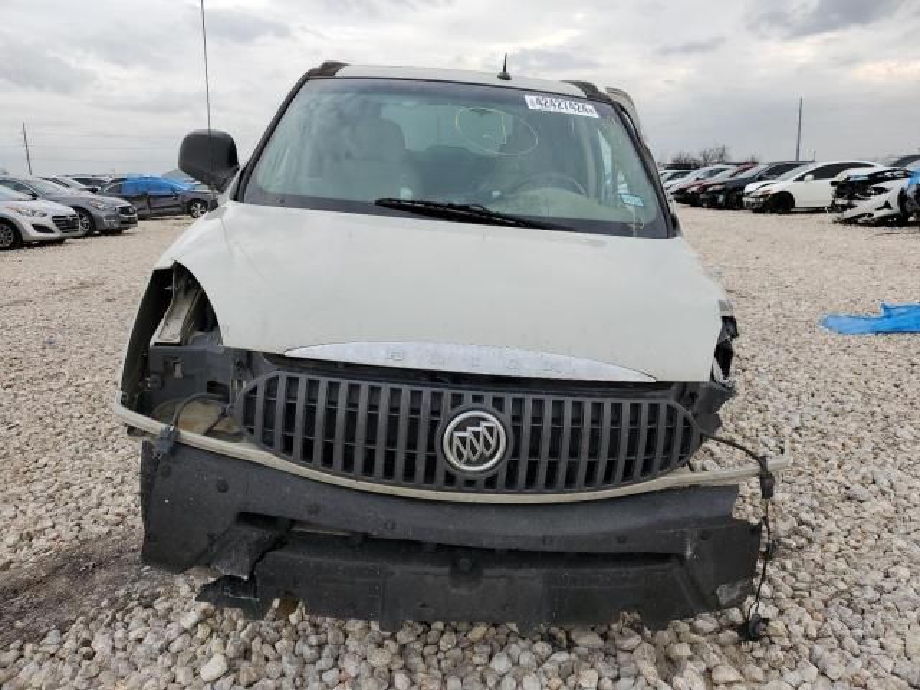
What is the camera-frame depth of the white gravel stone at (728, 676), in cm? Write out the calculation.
Edges: (711, 680), (742, 676)
Real size across the view ≈ 11.1 cm
Size in pixels = √((742 - 711)² + (680 - 676)²) = 31 px
Focal length ≈ 750 px
Depth = focal length × real size / size in pixels = 750 × 11.1 / 31 = 268.5 cm
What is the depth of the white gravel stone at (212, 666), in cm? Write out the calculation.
Edges: (202, 680), (225, 657)
Real size across the view ≈ 11.3 cm
Size in pixels = √((225 - 202)² + (680 - 657)²) = 33 px
Depth = focal length × real size / size in pixels = 750 × 11.3 / 33 = 256.8 cm
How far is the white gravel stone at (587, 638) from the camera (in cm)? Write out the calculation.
Edges: (570, 637), (603, 640)
Real size across the view ≈ 12.4 cm
Size in pixels = √((603 - 570)² + (640 - 637)²) = 33 px
Depth = focal length × real size / size in pixels = 750 × 12.4 / 33 = 281.8 cm
